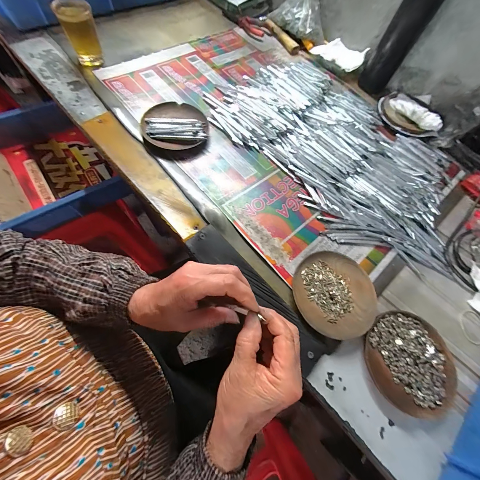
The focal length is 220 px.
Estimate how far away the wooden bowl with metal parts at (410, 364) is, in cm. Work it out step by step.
Edges: (411, 312), (412, 416)
True span ≈ 13.4 cm
Apparent span = √((412 - 411)² + (416 - 312)²) = 104 px
Depth = focal length · true span / apparent span = 220 · 13.4 / 104 = 28.3 cm
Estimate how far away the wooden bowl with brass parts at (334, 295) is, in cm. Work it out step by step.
Edges: (334, 252), (334, 339)
True span ≈ 12.2 cm
Apparent span = 339 - 252 = 87 px
Depth = focal length · true span / apparent span = 220 · 12.2 / 87 = 30.9 cm
